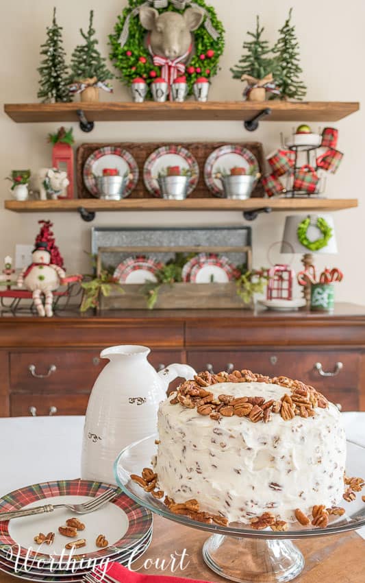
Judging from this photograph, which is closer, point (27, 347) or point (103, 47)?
point (27, 347)

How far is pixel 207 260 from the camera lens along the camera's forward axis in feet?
9.62

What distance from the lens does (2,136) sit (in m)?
2.97

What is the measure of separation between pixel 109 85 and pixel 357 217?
4.67 feet

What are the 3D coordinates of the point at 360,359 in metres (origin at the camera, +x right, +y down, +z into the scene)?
(0.75, 0.29, 2.51)

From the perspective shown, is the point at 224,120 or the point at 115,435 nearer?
the point at 115,435

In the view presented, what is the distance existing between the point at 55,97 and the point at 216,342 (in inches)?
55.2

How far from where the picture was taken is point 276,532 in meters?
0.67

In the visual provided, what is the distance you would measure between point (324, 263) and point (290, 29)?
115 centimetres

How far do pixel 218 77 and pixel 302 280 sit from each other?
1109 mm

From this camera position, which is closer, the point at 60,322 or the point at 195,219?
the point at 60,322

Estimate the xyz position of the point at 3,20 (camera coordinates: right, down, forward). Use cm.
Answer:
(-89, -135, 295)

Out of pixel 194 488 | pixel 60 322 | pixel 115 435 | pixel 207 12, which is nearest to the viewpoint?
pixel 194 488

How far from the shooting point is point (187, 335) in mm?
2461

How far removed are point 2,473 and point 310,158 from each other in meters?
2.42

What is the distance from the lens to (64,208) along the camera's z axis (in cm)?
279

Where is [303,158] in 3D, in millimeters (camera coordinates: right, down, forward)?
(618, -683, 3033)

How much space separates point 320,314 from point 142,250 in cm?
90

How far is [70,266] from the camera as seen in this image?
3012 millimetres

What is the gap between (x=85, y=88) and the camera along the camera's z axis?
276 cm

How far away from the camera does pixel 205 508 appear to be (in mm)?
780

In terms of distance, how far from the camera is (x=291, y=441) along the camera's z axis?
2.51 ft

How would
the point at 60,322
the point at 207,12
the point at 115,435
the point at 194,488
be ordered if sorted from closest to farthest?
the point at 194,488, the point at 115,435, the point at 60,322, the point at 207,12
